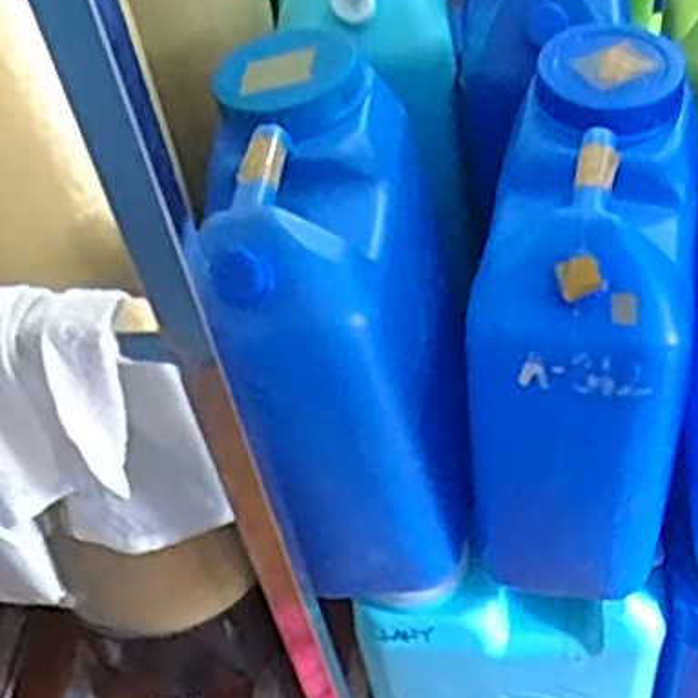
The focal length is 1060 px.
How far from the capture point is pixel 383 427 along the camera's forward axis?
880 millimetres

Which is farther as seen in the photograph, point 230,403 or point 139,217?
point 230,403

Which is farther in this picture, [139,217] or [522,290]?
[522,290]

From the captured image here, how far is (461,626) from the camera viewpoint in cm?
109.1

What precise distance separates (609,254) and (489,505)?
30.6 cm

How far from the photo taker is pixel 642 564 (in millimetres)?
999

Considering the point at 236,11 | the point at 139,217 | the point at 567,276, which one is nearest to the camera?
the point at 139,217

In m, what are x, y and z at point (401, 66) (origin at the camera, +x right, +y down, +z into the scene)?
(0.056, -0.272, 1.058)

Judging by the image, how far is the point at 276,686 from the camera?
1334mm

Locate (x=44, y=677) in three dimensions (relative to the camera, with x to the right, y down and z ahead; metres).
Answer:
(-0.362, 0.402, 1.354)

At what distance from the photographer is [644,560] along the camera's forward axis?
0.99 metres

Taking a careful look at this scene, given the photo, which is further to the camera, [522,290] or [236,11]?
[236,11]

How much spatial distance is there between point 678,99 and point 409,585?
0.51 meters

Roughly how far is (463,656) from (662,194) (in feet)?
1.80

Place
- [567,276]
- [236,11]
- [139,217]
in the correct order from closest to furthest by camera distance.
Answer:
[139,217], [567,276], [236,11]

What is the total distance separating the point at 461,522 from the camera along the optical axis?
0.98 m

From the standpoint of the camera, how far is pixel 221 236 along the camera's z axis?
0.78 m

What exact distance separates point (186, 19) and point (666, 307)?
1.732ft

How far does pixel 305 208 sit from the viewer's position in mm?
900

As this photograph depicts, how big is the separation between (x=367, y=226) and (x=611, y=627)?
50.0cm

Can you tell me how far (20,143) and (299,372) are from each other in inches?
9.19

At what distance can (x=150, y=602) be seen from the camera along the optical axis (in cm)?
116.3

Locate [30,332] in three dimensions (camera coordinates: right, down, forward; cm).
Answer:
(-19.2, -0.8, 70.6)
